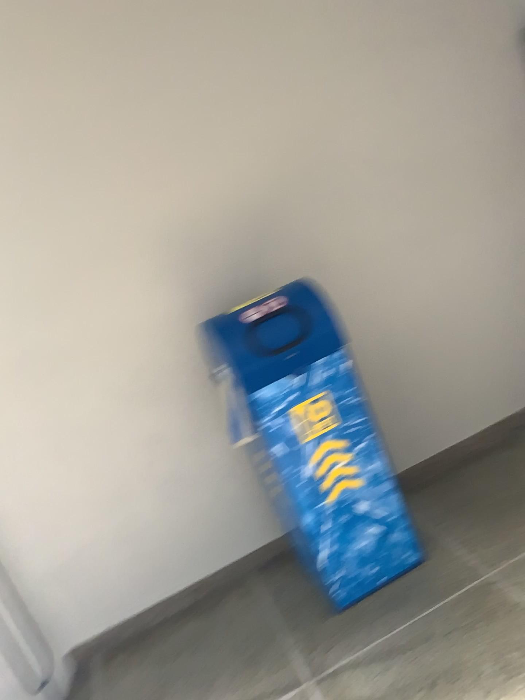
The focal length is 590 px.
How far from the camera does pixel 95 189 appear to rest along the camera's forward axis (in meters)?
2.10

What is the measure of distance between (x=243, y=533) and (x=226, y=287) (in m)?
1.02

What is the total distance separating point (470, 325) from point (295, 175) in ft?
3.38

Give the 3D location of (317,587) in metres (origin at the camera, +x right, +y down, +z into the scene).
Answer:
(0.20, 0.88, 2.16)

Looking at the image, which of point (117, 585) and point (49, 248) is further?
point (117, 585)

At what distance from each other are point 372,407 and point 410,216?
825mm

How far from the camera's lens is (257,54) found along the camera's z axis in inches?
86.3

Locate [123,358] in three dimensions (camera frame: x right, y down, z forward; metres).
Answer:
(-0.53, 0.04, 2.20)

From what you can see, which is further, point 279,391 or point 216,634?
point 216,634

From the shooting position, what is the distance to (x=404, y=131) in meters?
2.39

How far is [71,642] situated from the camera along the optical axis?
2279mm

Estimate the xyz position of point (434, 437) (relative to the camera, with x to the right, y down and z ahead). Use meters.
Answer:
(0.77, 0.40, 2.62)

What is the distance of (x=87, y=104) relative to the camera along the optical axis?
81.0 inches

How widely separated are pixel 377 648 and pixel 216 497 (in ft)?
2.81

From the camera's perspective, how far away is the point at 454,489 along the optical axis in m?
2.41

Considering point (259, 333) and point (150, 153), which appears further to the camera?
point (150, 153)

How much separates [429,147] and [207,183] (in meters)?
0.95

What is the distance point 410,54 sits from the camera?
2.36 metres

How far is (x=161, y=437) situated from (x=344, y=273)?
991 mm

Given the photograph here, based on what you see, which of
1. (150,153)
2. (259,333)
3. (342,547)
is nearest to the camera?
(259,333)

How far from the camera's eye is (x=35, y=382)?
213cm

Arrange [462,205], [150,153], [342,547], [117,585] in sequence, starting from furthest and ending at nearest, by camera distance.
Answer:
1. [462,205]
2. [117,585]
3. [150,153]
4. [342,547]

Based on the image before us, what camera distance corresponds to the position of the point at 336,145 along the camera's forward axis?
232cm
